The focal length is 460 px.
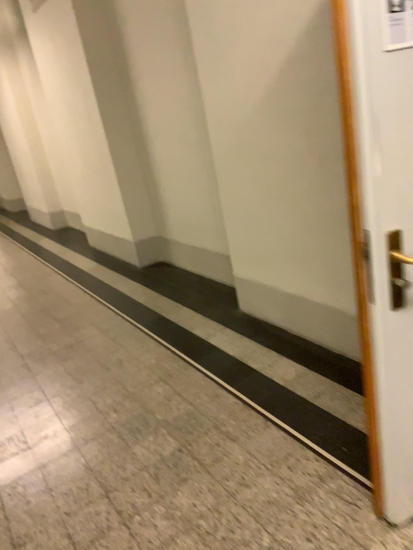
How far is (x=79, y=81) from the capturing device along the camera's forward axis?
4.49m

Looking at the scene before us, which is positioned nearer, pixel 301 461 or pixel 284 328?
pixel 301 461

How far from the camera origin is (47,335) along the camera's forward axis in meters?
3.72

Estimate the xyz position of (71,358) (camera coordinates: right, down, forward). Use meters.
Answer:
(-0.95, 0.64, 3.26)

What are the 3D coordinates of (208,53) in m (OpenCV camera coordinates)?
(0.02, -1.28, 2.73)

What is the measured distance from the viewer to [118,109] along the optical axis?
4512mm

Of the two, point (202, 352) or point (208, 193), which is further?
point (208, 193)

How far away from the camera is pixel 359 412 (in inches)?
85.7

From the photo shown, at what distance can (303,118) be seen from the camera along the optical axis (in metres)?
2.29

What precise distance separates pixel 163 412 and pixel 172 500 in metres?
0.61

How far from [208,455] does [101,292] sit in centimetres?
261

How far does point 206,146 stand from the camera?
3.52m

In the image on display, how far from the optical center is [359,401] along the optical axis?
2.24 m

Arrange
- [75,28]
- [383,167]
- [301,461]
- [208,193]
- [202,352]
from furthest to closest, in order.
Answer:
[75,28] → [208,193] → [202,352] → [301,461] → [383,167]

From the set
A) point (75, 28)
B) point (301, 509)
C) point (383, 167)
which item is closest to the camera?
point (383, 167)

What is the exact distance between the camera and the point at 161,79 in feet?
12.4

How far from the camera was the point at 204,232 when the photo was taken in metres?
3.99

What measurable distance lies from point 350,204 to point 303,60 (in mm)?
1210

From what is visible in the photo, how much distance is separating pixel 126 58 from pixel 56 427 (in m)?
3.27

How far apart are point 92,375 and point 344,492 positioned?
1748mm

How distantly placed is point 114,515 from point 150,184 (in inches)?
134

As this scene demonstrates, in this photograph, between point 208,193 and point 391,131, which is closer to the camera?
point 391,131

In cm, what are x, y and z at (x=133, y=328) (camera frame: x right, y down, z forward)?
(-55, 46, 354)
